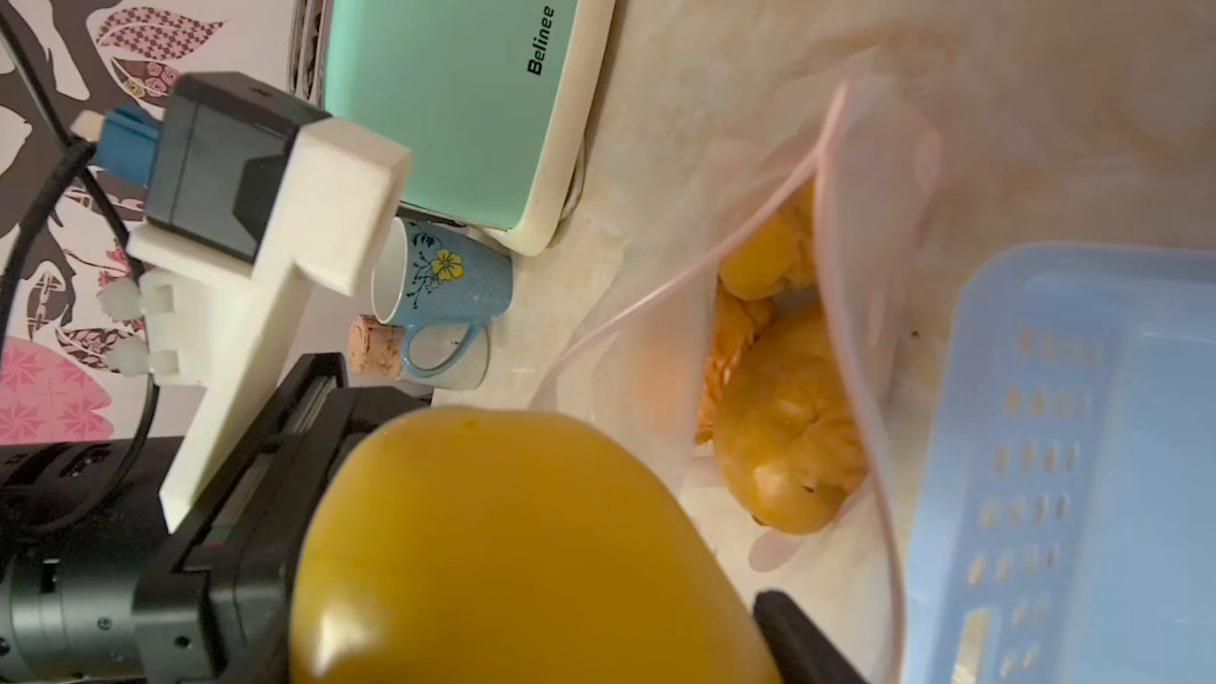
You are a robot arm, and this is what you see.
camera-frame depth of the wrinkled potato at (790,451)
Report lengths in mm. 222
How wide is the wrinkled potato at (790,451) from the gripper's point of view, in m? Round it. 0.05
